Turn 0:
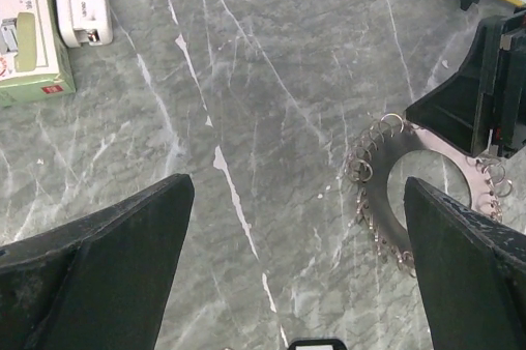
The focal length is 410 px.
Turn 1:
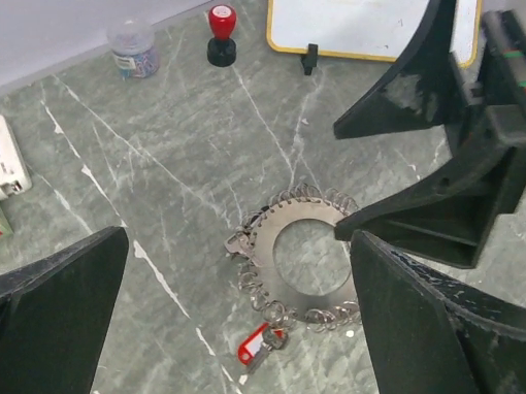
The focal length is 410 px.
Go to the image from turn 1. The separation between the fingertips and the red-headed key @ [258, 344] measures 0.27 m.
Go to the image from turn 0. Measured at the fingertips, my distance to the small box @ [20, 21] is 0.30 m.
